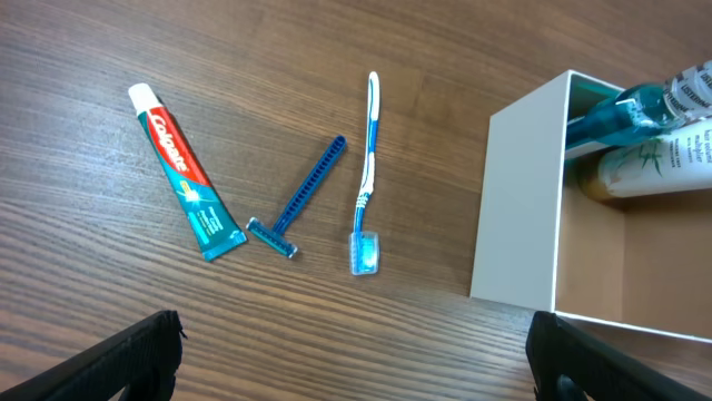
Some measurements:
Query: Placing a thin print of this photo face down on a lightbox and looking down through the paper, which side would the Colgate toothpaste tube appear on: right or left?
Result: Right.
Query: If the gripper's shell got scuffed by the Colgate toothpaste tube, which side, right or left in the camera's view, would the scuff least likely be on?
Result: Right.
Query: Should the gripper head right in the camera's view if it wants to get sideways closer to the blue mouthwash bottle @ column 653, row 107?
Result: Yes.
Query: If the picture were flipped upside down, would the blue mouthwash bottle @ column 653, row 107 be above the Colgate toothpaste tube?
Result: No.
